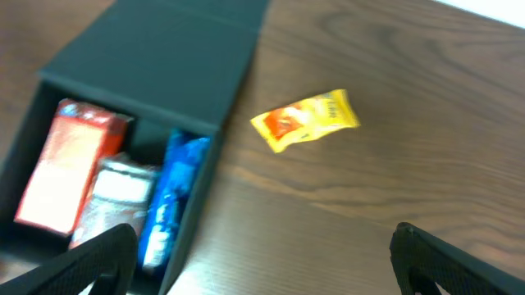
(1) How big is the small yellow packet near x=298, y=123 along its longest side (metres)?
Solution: about 0.12 m
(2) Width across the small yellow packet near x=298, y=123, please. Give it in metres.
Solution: about 0.05 m
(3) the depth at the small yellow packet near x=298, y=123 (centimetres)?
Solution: about 34 cm
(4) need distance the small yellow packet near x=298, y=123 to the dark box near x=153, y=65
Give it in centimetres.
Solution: about 19 cm
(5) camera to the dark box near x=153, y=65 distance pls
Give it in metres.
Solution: about 0.31 m
